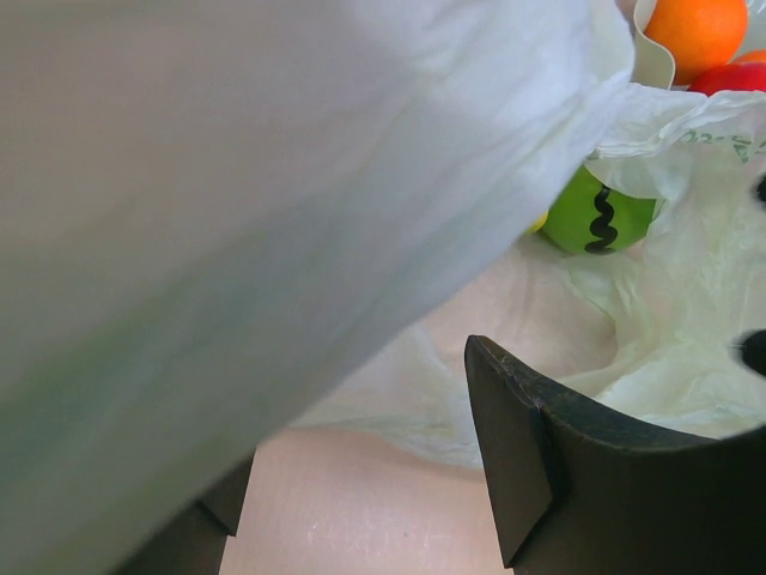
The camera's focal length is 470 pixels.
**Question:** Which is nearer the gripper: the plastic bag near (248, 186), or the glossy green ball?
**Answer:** The plastic bag

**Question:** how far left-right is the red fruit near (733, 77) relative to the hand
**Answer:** Right 261 millimetres

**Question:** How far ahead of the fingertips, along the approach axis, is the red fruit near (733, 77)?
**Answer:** 255 millimetres

